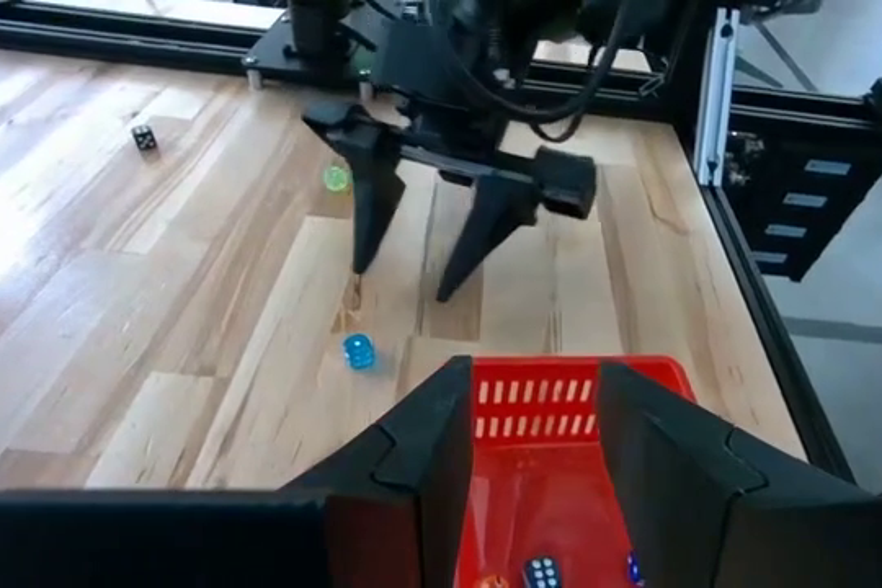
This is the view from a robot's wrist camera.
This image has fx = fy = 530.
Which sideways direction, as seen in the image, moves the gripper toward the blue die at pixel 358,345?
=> left
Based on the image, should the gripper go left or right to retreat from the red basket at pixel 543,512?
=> left
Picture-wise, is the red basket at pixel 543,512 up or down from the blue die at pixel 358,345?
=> down
